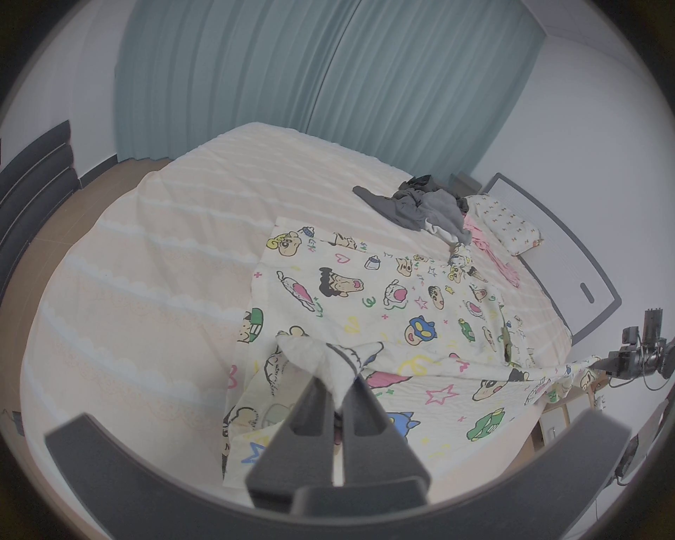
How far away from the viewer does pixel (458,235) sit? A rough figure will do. 469 mm.
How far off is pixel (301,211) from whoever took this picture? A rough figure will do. 321 mm.
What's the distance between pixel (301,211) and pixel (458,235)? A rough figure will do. 446 mm.
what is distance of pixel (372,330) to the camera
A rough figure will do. 200 mm.
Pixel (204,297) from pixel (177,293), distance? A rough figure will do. 31 mm.
